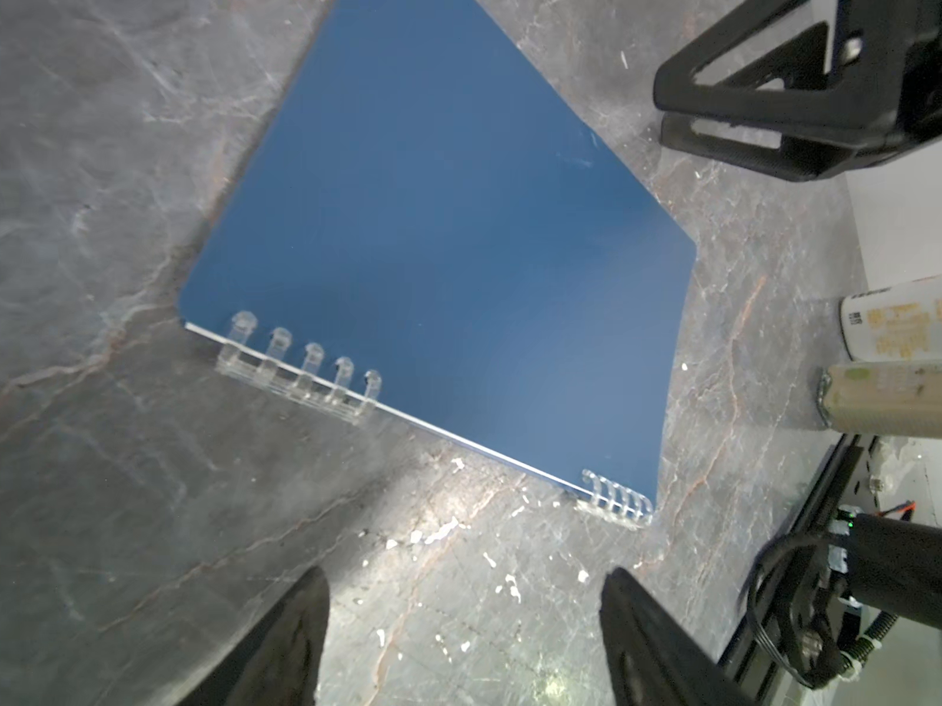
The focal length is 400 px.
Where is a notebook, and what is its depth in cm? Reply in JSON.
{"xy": [438, 243], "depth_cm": 14.7}
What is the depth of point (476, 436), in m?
0.151
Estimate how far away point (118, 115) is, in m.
0.101
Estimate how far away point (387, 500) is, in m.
0.133
